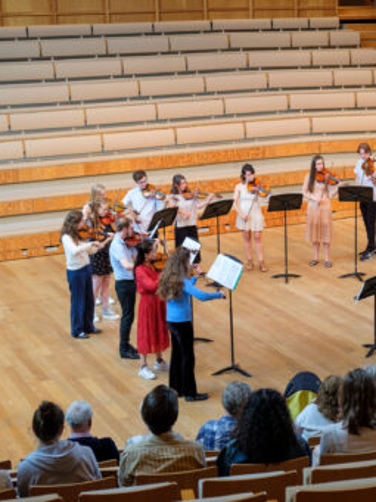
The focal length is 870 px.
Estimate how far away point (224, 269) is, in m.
6.777
